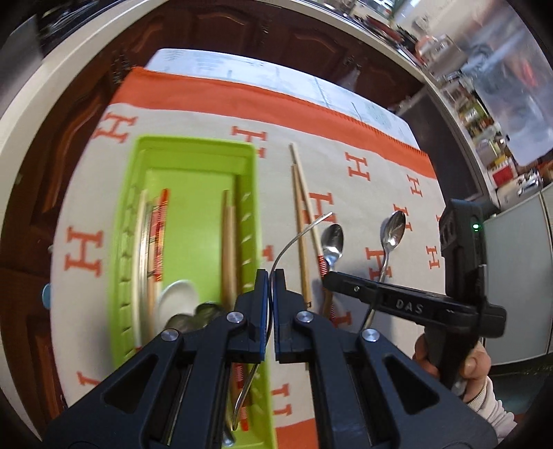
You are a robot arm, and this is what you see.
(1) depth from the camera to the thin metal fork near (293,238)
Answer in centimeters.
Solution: Approx. 22.8 cm
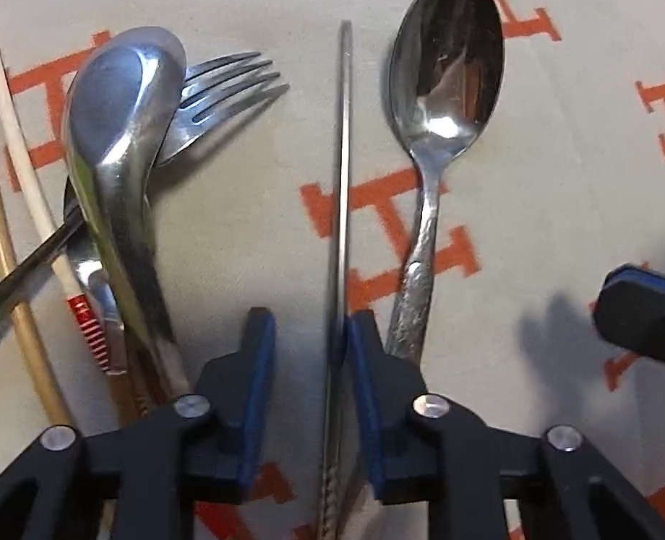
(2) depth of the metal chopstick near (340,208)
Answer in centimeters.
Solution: Approx. 13.4 cm
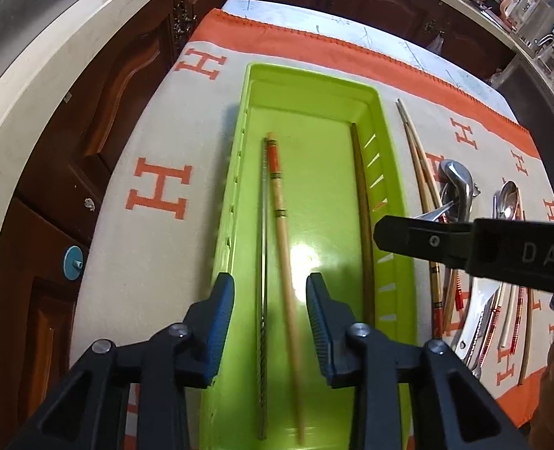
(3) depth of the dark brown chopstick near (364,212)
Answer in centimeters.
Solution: Approx. 20.1 cm
